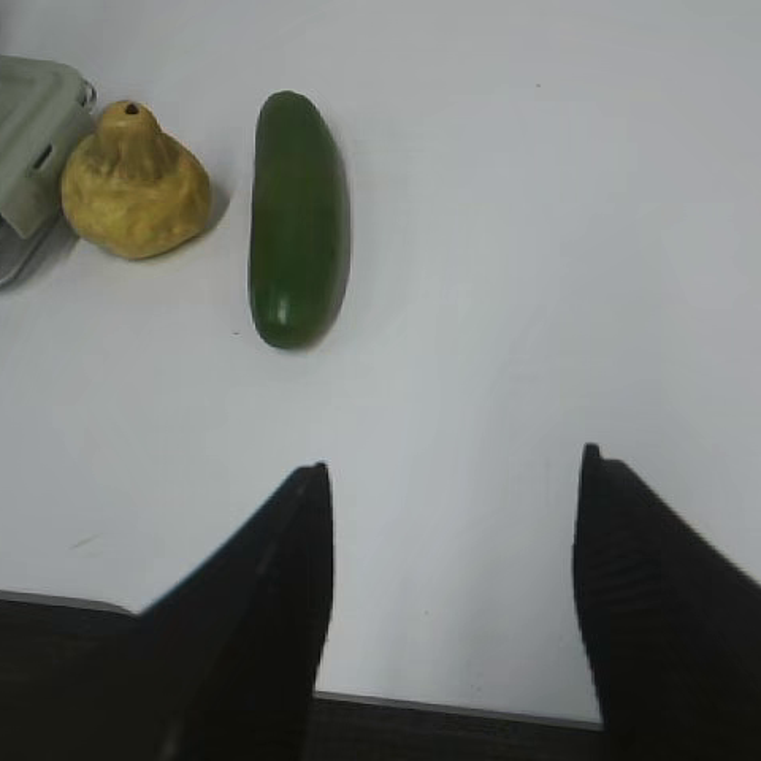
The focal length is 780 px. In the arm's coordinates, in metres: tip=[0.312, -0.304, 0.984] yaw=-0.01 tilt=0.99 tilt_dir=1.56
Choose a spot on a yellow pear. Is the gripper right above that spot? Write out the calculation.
Yellow pear: at (135, 191)
Spot straight below the gripper: (448, 715)
Error right in the picture ≈ -0.156 m
Error up in the picture ≈ 0.241 m
Picture right, in the arm's axes = (cos(yaw), sin(yaw)) = (cos(-0.01), sin(-0.01)) = (1.000, -0.010)
Picture up, in the arm's axes = (-sin(yaw), cos(yaw)) = (0.010, 1.000)
Move = error right × picture right + error up × picture up = -0.156 × (1.000, -0.010) + 0.241 × (0.010, 1.000) = (-0.154, 0.243) m
New position = tip + move = (0.312, -0.304) + (-0.154, 0.243) = (0.158, -0.061) m
Distance to move = √((-0.154)² + 0.243²) = 0.288 m
Lined up (within 0.02 m)? 0.288 ≥ 0.02, so no
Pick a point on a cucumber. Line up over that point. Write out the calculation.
Cucumber: at (297, 276)
Spot straight below the gripper: (448, 715)
Error right in the picture ≈ -0.073 m
Error up in the picture ≈ 0.196 m
Picture right, in the arm's axes = (cos(yaw), sin(yaw)) = (cos(-0.01), sin(-0.01)) = (1.000, -0.010)
Picture up, in the arm's axes = (-sin(yaw), cos(yaw)) = (0.010, 1.000)
Move = error right × picture right + error up × picture up = -0.073 × (1.000, -0.010) + 0.196 × (0.010, 1.000) = (-0.071, 0.197) m
New position = tip + move = (0.312, -0.304) + (-0.071, 0.197) = (0.241, -0.107) m
Distance to move = √((-0.071)² + 0.197²) = 0.209 m
Lined up already (within 0.02 m)? 0.209 ≥ 0.02, so no
